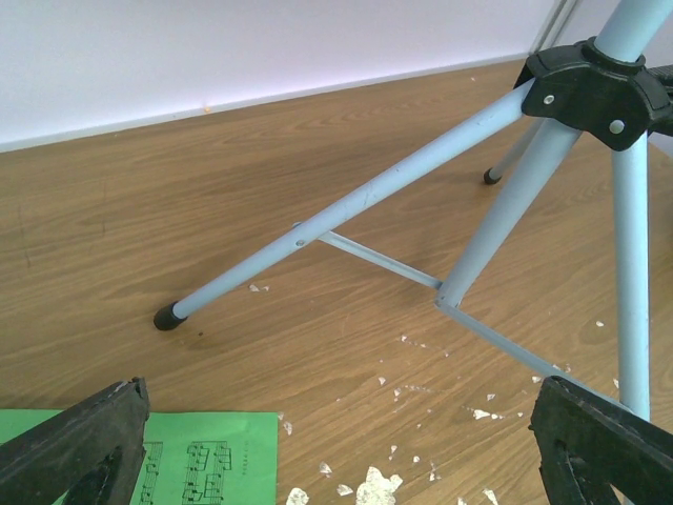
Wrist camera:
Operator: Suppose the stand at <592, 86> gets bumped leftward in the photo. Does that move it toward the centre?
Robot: yes
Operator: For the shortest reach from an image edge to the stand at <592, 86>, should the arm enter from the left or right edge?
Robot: right
